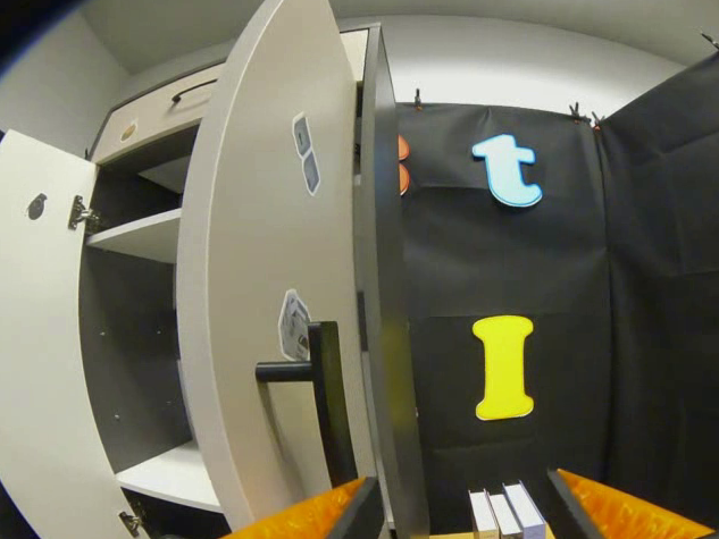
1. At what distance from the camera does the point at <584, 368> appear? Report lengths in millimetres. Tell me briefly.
Maybe 809 mm.
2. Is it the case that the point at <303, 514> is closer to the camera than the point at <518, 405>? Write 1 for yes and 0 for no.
1
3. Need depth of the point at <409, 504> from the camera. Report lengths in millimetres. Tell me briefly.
Estimated at 343 mm.
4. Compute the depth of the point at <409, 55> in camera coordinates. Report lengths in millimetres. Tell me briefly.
Looks like 1125 mm.
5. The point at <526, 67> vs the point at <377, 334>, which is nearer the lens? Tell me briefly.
Looks like the point at <377, 334>.
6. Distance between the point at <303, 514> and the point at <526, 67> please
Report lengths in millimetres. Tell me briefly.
Close to 1480 mm.
